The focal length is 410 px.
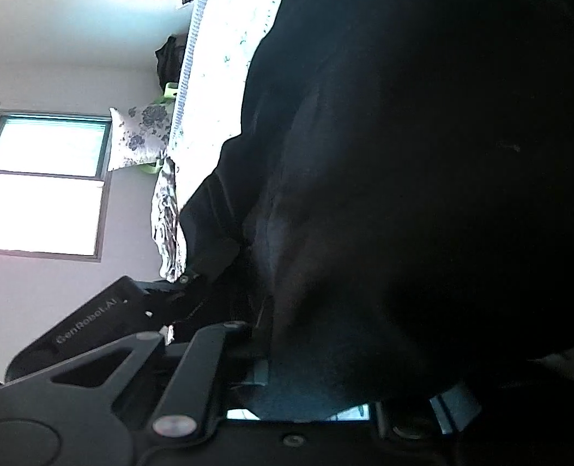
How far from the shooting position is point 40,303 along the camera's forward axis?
1963 mm

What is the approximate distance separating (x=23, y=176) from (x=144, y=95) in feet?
3.693

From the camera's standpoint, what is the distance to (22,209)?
7.179 ft

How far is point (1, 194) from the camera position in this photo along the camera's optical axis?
2170 mm

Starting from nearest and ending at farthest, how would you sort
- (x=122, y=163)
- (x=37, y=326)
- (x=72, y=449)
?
1. (x=72, y=449)
2. (x=37, y=326)
3. (x=122, y=163)

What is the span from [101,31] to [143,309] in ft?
10.000

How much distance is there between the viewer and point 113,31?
2538mm

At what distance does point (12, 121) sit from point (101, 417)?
322.6 cm

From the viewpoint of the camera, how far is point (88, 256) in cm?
219.3

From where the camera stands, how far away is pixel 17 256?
2026 mm

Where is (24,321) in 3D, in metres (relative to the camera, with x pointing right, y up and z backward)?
(-1.466, -0.512, -1.877)

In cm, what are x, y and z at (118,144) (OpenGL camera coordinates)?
(-107.5, 55.3, -236.8)

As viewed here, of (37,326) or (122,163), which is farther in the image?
(122,163)

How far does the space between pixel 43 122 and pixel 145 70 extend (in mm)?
921

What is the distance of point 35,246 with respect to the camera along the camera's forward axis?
83.38 inches

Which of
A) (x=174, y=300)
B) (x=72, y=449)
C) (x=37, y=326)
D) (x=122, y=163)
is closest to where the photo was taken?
(x=72, y=449)

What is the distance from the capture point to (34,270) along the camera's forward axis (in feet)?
6.678

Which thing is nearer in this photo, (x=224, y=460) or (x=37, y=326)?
(x=224, y=460)

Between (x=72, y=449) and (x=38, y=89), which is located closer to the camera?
(x=72, y=449)

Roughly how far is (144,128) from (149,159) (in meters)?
0.199

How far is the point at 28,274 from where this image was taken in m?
2.008

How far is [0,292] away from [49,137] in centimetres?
118.9

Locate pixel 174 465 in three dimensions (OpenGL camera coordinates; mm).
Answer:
(-17, -34, -50)
